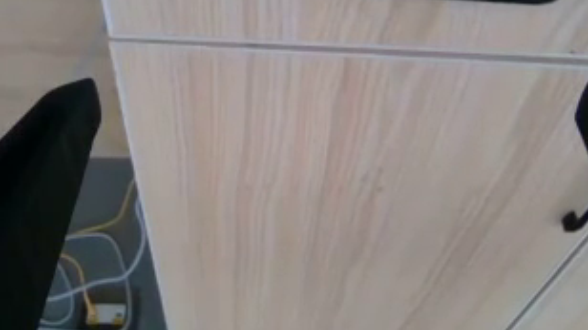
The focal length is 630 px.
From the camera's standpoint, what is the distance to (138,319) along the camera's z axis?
45.87 inches

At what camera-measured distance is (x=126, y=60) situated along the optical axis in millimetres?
445

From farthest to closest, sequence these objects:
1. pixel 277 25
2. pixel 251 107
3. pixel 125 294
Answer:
pixel 125 294 → pixel 251 107 → pixel 277 25

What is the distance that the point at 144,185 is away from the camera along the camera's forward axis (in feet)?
1.884

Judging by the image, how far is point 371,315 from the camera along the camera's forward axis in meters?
0.818

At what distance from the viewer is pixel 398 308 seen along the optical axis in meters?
0.796

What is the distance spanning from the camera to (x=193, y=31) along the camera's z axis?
424mm

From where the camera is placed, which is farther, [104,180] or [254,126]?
[104,180]

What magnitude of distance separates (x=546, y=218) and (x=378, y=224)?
0.164 meters

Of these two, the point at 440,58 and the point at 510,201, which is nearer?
the point at 440,58

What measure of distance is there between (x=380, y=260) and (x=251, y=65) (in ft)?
1.056

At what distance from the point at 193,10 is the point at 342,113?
148 mm

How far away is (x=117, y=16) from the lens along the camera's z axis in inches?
16.21

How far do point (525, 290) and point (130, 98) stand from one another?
0.527 m

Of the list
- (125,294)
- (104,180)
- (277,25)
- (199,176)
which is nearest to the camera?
(277,25)

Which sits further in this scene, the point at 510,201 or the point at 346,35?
the point at 510,201

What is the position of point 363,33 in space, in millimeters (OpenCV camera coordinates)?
(48, -89, 428)

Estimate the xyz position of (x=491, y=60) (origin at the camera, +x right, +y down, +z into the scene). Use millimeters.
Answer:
(141, -75, 451)

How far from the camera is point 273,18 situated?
416 mm

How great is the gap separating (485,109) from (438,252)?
0.761 feet

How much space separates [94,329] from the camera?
114.8 cm

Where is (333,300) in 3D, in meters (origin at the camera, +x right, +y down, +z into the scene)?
(0.048, 0.161, 0.778)

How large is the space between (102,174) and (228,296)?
2.117ft
